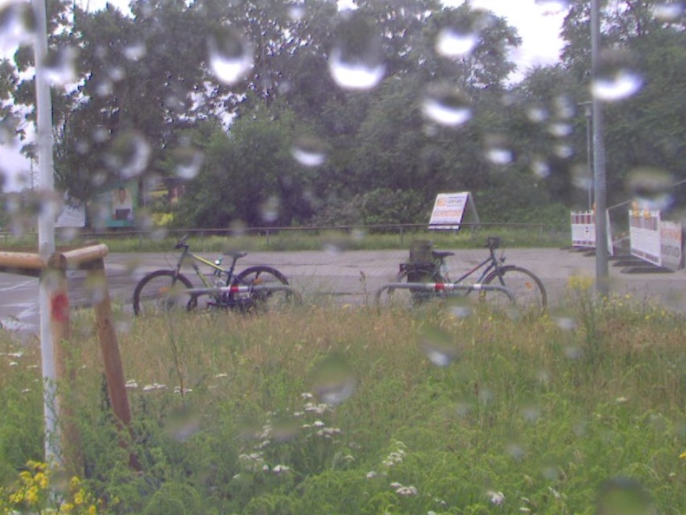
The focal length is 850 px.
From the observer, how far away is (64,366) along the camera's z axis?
6.39 metres

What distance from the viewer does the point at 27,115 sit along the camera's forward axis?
4933cm

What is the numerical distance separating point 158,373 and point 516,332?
339cm

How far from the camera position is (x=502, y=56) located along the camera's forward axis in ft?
147

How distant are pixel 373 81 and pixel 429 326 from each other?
166 feet

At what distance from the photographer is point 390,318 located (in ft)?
27.3

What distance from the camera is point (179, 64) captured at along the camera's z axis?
48.4 m

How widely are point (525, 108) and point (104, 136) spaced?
80.1 feet

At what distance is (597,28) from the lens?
8.72m

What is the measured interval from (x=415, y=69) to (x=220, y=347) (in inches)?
1907

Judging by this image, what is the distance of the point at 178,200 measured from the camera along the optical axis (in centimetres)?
4635

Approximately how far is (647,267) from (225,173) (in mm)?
27591

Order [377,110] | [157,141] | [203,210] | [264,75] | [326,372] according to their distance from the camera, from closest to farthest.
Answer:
1. [326,372]
2. [203,210]
3. [377,110]
4. [157,141]
5. [264,75]

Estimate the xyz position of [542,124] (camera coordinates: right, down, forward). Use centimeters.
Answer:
(977, -631, 4293)

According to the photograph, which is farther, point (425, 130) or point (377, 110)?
point (377, 110)

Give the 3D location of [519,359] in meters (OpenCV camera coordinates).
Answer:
(1.31, 0.73, 6.56)

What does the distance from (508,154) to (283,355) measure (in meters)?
37.7

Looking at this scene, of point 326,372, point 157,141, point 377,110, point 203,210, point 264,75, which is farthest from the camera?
point 264,75

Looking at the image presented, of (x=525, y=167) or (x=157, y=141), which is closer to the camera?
(x=525, y=167)

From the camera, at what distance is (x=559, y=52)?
4412 centimetres

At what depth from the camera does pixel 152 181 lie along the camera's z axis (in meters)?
47.4

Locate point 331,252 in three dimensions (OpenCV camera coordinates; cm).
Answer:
(-43, -19, 2895)

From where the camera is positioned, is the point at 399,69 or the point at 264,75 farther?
the point at 264,75
